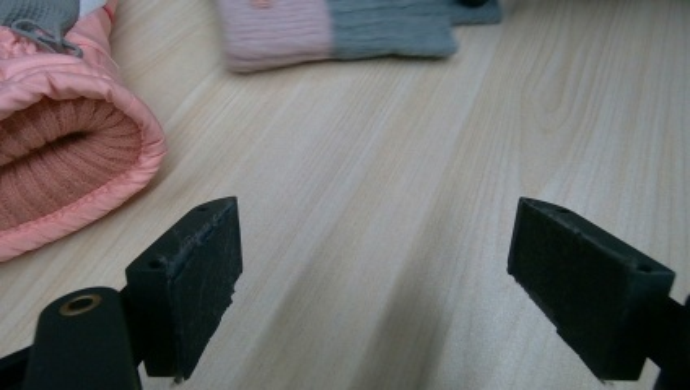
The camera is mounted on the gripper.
direct distance point (176, 309)–point (168, 169) (centimeters) = 10.4
distance from camera to point (591, 242) (centimeters) = 7.1
straight-line distance point (568, 47) to point (591, 242) (centimeters) = 16.9
